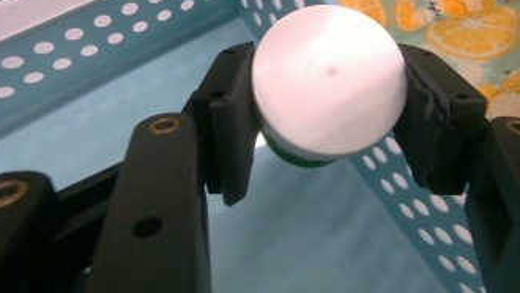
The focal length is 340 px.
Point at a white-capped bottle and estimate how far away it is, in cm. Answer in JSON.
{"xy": [328, 79], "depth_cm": 8.0}
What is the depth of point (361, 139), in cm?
8.0
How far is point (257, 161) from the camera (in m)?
0.193
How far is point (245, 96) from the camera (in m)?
0.082
